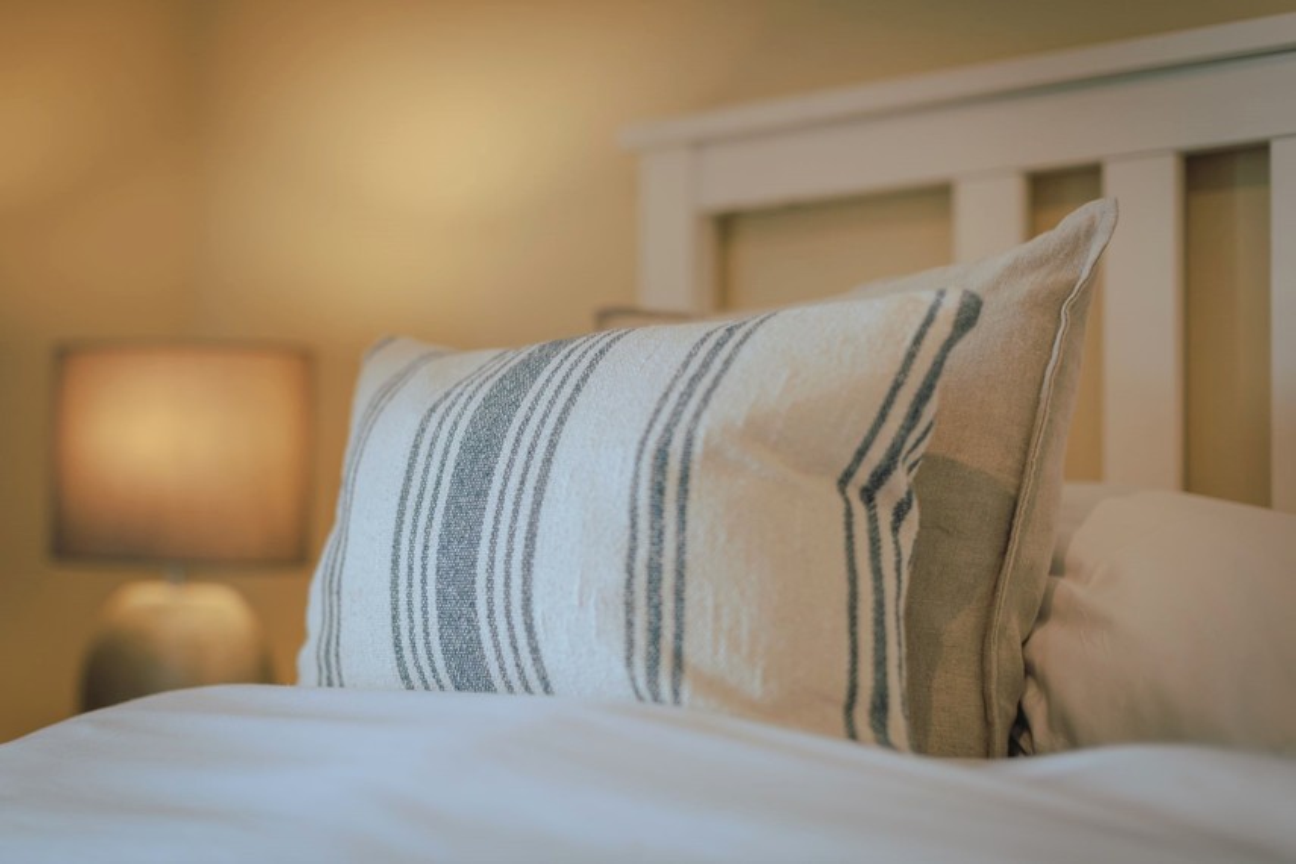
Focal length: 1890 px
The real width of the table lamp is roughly 0.30 m.
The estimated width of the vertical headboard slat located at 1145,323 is 0.08 m.
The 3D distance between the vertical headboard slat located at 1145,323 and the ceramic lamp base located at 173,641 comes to 1.18 m.
